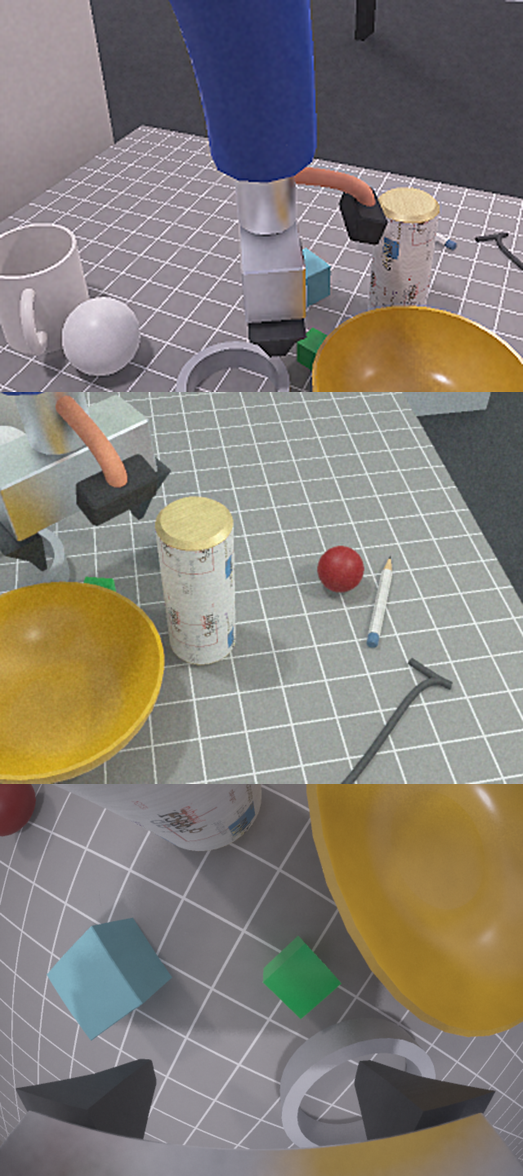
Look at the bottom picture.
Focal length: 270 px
the ball at <16, 807> distance to camera (centimeters): 8
depth of the point at <105, 1021> (centimeters): 10
distance from the ball at <16, 807> to the bowl at <431, 893> (centimeters): 23
extra camera distance the point at <195, 1067> compared to the cube at <299, 978> (centimeters): 4
sensor-to-bowl at <431, 893> distance (centimeters): 12
